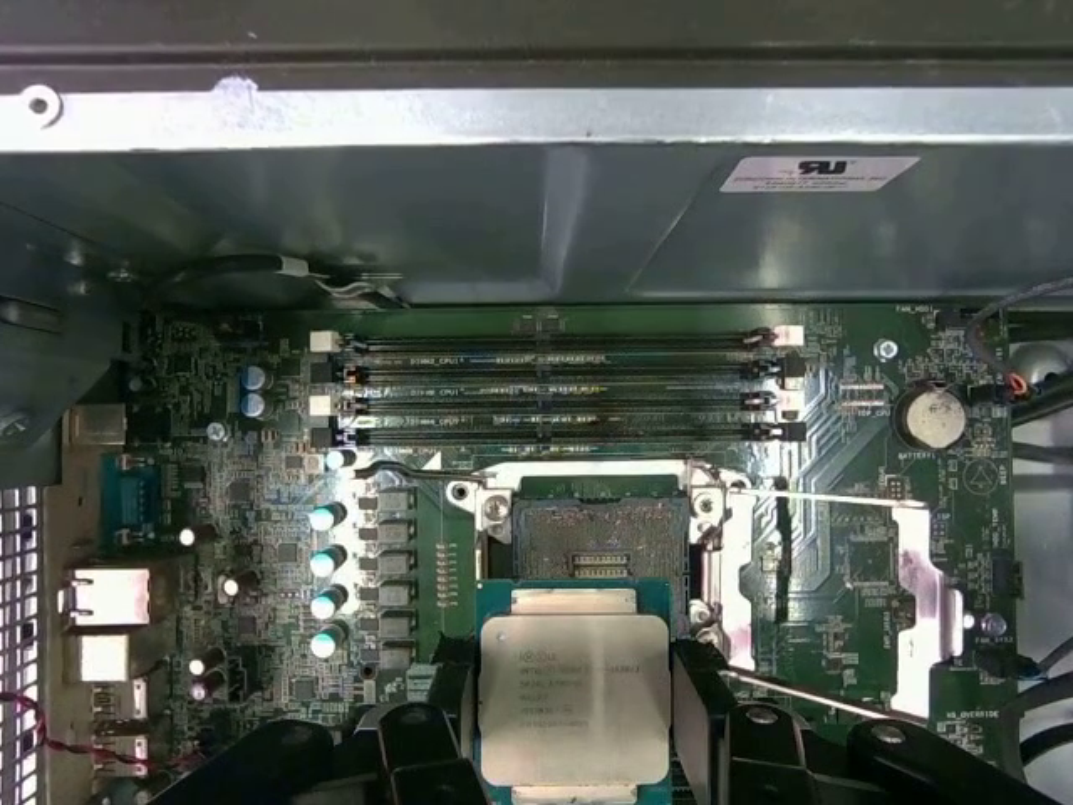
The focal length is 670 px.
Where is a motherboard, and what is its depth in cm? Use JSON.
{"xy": [220, 487], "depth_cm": 22.6}
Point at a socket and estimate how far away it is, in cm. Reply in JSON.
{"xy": [602, 537], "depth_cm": 22.2}
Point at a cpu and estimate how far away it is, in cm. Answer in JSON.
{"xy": [574, 691], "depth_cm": 14.9}
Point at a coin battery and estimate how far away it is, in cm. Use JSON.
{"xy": [926, 418], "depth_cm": 22.1}
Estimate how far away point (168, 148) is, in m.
0.08
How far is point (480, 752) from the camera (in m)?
0.15
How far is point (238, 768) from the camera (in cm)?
9.5
